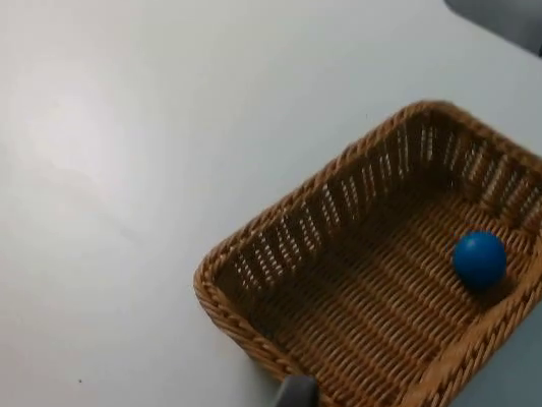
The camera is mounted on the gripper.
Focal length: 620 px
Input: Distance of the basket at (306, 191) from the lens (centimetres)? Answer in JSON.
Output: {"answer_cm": 49.7}
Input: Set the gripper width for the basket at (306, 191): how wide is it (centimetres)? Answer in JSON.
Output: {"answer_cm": 19.8}
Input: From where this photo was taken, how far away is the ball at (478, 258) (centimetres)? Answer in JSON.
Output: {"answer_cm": 48.8}
